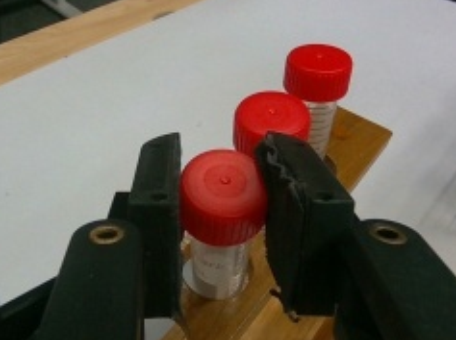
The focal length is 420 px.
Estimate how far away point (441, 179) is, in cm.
28.1
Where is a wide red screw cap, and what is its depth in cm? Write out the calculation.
Position in the image: (272, 112)
Endpoints: (234, 131), (305, 107)
Apparent size = √((305 - 234)² + (131 - 107)²) = 75 px
True size ≈ 1.8 cm
Distance from the camera = focal length × true size / apparent size = 420 × 1.8 / 75 = 10.1 cm
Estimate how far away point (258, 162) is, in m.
0.090
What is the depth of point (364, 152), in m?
0.171
